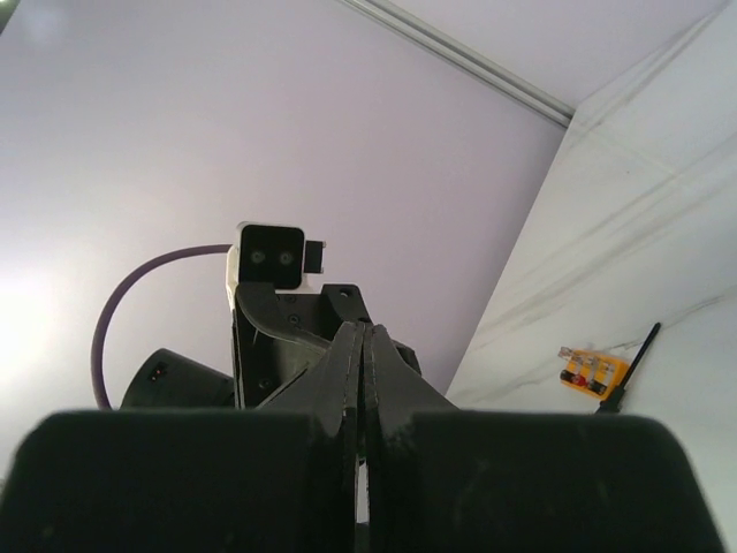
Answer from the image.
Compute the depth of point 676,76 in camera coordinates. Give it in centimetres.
Roughly 55.9 centimetres

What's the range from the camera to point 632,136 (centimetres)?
Roughly 59.2 centimetres

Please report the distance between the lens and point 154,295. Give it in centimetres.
Roughly 75.8 centimetres

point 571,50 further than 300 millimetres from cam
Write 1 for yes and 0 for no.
1

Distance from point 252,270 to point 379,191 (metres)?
Roughly 0.555 metres

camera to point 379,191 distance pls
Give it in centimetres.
Roughly 81.2 centimetres

